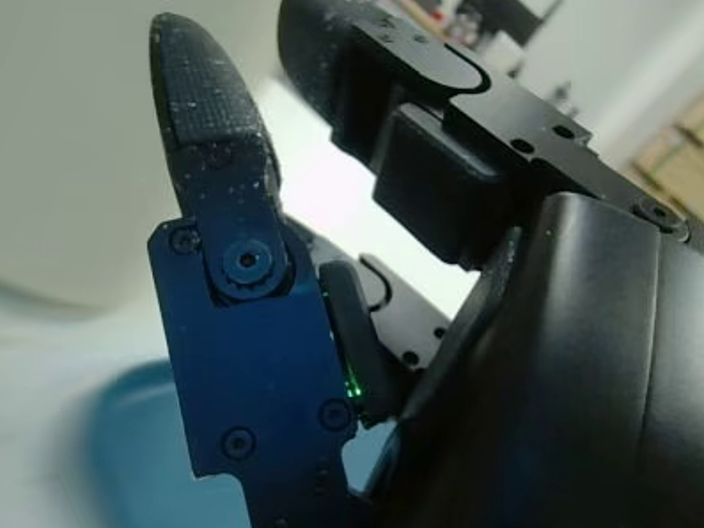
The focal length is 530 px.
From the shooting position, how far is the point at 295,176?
1.639 ft

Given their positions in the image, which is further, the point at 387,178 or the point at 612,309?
the point at 387,178

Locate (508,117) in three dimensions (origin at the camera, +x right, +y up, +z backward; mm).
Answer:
(27, 25, -94)

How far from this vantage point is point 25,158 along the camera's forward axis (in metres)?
0.19

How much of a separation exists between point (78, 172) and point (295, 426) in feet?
0.54

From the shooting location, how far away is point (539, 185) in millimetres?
88

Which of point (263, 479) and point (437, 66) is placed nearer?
point (263, 479)

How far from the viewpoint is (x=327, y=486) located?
0.07m

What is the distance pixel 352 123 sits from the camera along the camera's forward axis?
10.9cm

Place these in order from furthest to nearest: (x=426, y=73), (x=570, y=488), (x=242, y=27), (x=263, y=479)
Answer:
1. (x=242, y=27)
2. (x=426, y=73)
3. (x=263, y=479)
4. (x=570, y=488)

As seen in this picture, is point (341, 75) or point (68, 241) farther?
point (68, 241)

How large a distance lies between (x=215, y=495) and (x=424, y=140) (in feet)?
0.57

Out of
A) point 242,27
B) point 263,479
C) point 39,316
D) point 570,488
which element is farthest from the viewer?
point 39,316

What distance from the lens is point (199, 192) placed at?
0.255 feet

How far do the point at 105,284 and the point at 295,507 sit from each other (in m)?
0.19

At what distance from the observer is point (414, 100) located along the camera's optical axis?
0.10m

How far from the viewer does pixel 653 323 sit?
6.1 cm

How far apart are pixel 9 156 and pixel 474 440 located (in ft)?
0.65

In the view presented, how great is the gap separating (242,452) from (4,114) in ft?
0.55

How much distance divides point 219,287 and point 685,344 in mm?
59

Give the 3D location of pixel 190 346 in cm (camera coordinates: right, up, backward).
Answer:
(-2.2, -1.1, -7.3)

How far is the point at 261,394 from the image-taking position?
0.07 meters

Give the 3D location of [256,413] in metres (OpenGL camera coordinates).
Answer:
(-0.013, -0.020, -0.072)
